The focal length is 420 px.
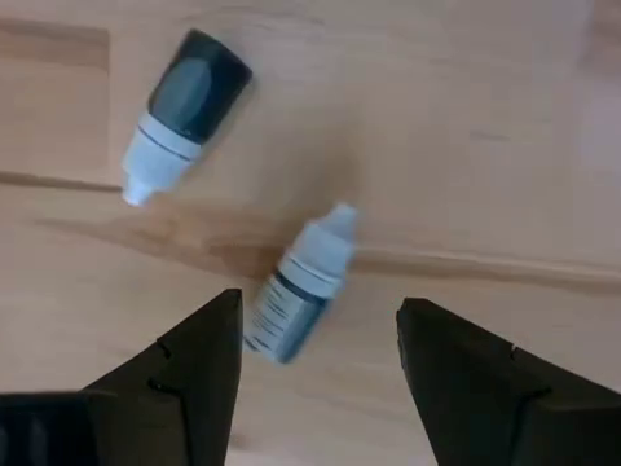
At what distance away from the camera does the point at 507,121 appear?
0.397 ft

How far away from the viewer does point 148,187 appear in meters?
0.113

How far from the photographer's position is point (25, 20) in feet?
0.374

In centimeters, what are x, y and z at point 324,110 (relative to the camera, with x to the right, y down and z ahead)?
(0.4, -3.5, 12.0)

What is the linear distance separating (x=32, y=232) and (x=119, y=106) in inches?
1.98

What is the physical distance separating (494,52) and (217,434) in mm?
117

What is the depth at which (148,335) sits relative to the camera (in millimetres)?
137

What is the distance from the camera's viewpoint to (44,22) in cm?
11.4

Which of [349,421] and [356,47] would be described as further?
[349,421]

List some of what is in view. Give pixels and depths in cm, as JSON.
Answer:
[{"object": "small vial", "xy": [299, 284], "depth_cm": 11.5}]

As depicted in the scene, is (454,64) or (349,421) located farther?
(349,421)

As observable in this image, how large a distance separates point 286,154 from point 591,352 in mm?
116

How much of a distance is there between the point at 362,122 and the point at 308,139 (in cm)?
1.6

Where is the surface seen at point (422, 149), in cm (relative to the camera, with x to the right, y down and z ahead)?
(3.2, -2.4, 12.3)

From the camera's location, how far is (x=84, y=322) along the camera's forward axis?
136 mm

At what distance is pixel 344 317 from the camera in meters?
0.135

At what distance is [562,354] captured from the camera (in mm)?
138
